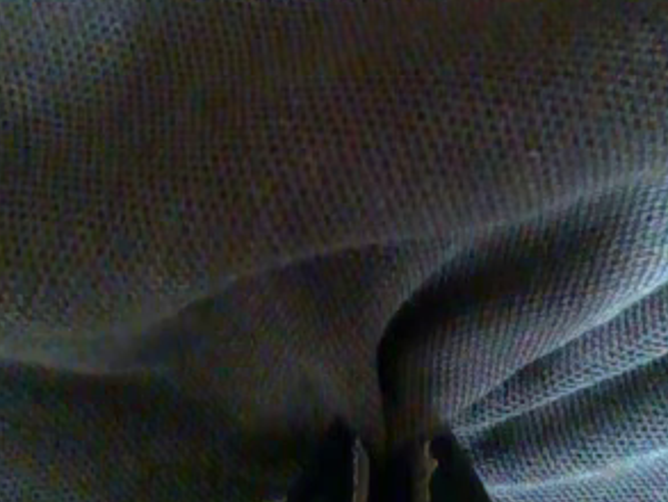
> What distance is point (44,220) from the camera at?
8.1 cm
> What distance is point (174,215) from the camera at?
7.9 cm
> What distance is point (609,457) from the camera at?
9.7 cm
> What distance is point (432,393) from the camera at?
8.8 cm
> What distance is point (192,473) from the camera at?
9.8 cm
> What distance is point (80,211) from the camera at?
8.1 cm
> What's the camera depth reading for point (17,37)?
7.6 cm
